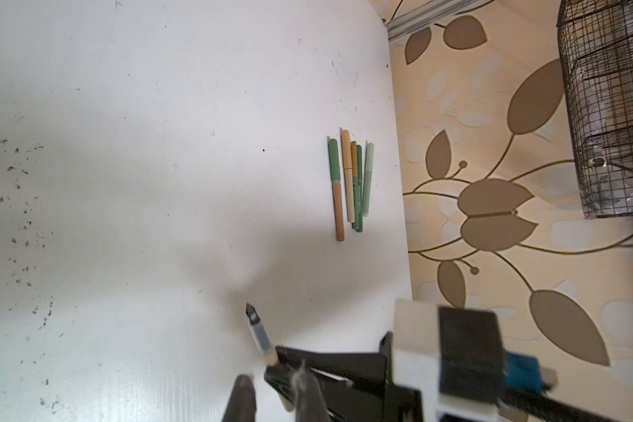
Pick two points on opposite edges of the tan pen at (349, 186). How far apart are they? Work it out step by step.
True size ≈ 14.0 cm
Opposite edges: (345, 129), (352, 222)
Size in pixels = √((352 − 345)² + (222 − 129)²) = 93 px
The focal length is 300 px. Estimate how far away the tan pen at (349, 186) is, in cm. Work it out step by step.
Depth = focal length × true size ÷ size in pixels = 300 × 14.0 ÷ 93 = 45.2 cm
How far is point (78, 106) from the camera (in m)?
0.191
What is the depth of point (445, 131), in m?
0.735
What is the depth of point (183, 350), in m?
0.233
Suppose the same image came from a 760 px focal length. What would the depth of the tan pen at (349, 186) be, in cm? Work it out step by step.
Depth = focal length × true size ÷ size in pixels = 760 × 14.0 ÷ 93 = 114.4 cm
